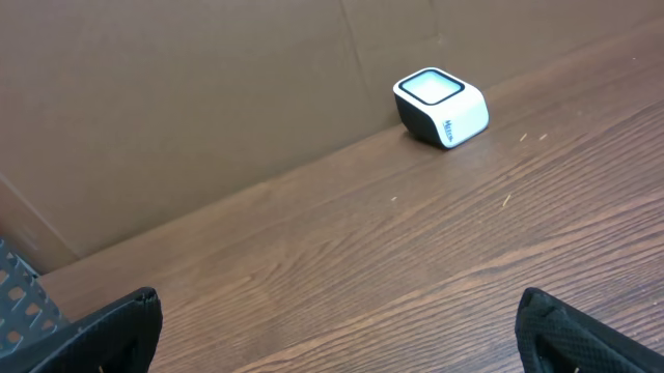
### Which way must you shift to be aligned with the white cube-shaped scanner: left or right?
right

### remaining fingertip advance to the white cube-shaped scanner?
about 40.6 cm

